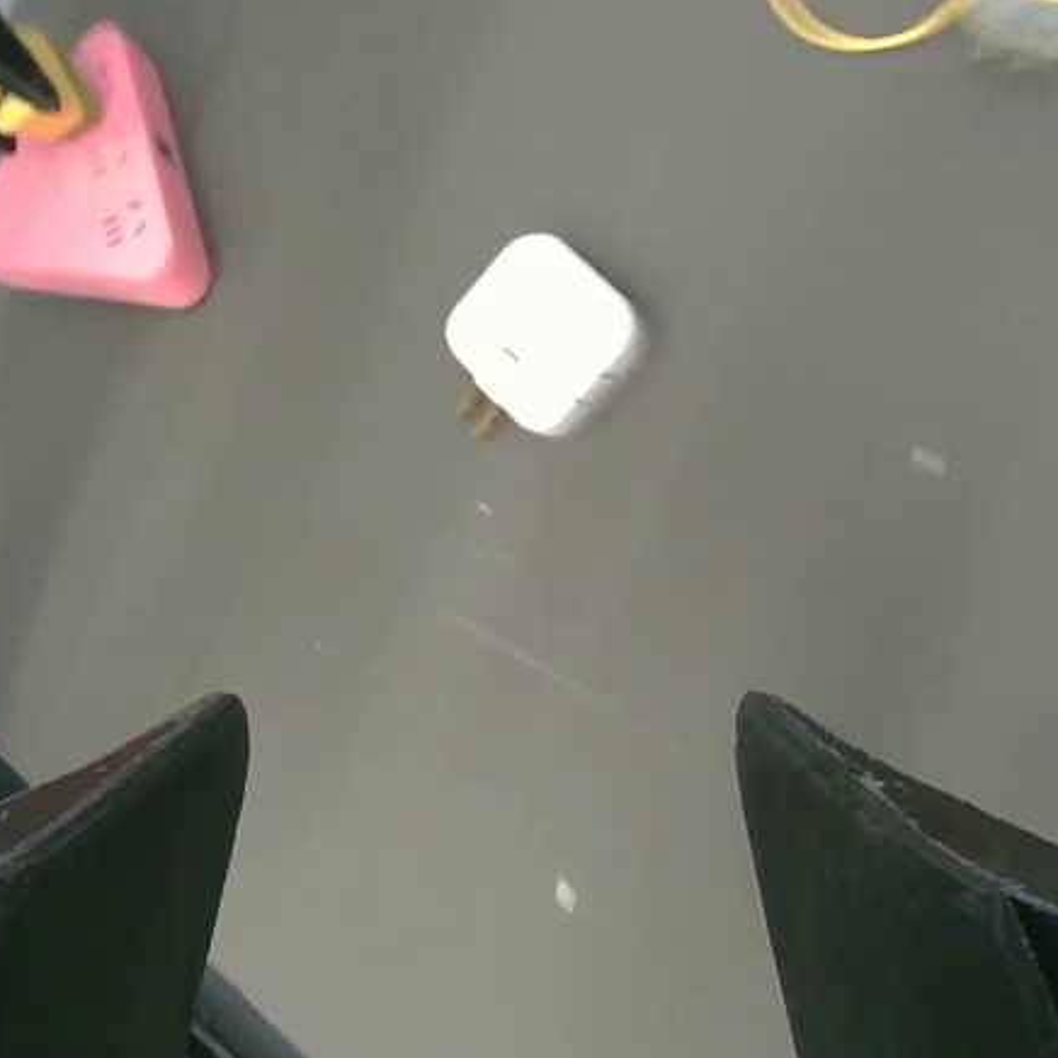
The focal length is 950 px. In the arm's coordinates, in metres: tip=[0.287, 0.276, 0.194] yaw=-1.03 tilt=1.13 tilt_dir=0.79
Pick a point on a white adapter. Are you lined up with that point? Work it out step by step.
White adapter: at (544, 333)
Spot straight below the gripper: (757, 745)
Offset right in the image ≈ -0.065 m
Offset up in the image ≈ 0.145 m
Image right, in the arm's axes = (cos(yaw), sin(yaw)) = (cos(-1.03), sin(-1.03)) = (0.515, -0.857)
Image up, in the arm's axes = (-sin(yaw), cos(yaw)) = (0.857, 0.515)
Move = offset right × image right + offset up × image up = -0.065 × (0.515, -0.857) + 0.145 × (0.857, 0.515) = (0.091, 0.130) m
Target = tip + move = (0.287, 0.276) + (0.091, 0.130) = (0.378, 0.406) m
Distance to move = √(0.091² + 0.130²) = 0.159 m
Lined up (within 0.02 m)? 0.159 ≥ 0.02, so no
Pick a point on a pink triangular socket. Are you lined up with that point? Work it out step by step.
Pink triangular socket: at (86, 214)
Spot straight below the gripper: (757, 745)
Offset right in the image ≈ -0.286 m
Offset up in the image ≈ 0.243 m
Image right, in the arm's axes = (cos(yaw), sin(yaw)) = (cos(-1.03), sin(-1.03)) = (0.515, -0.857)
Image up, in the arm's axes = (-sin(yaw), cos(yaw)) = (0.857, 0.515)
Move = offset right × image right + offset up × image up = -0.286 × (0.515, -0.857) + 0.243 × (0.857, 0.515) = (0.061, 0.370) m
Target = tip + move = (0.287, 0.276) + (0.061, 0.370) = (0.348, 0.646) m
Distance to move = √(0.061² + 0.370²) = 0.375 m
Lined up (within 0.02 m)? 0.375 ≥ 0.02, so no
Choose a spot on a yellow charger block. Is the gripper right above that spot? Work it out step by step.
Yellow charger block: at (15, 117)
Spot straight below the gripper: (757, 745)
Offset right in the image ≈ -0.285 m
Offset up in the image ≈ 0.267 m
Image right, in the arm's axes = (cos(yaw), sin(yaw)) = (cos(-1.03), sin(-1.03)) = (0.515, -0.857)
Image up, in the arm's axes = (-sin(yaw), cos(yaw)) = (0.857, 0.515)
Move = offset right × image right + offset up × image up = -0.285 × (0.515, -0.857) + 0.267 × (0.857, 0.515) = (0.082, 0.382) m
Target = tip + move = (0.287, 0.276) + (0.082, 0.382) = (0.369, 0.658) m
Distance to move = √(0.082² + 0.382²) = 0.391 m
Lined up (within 0.02 m)? 0.391 ≥ 0.02, so no
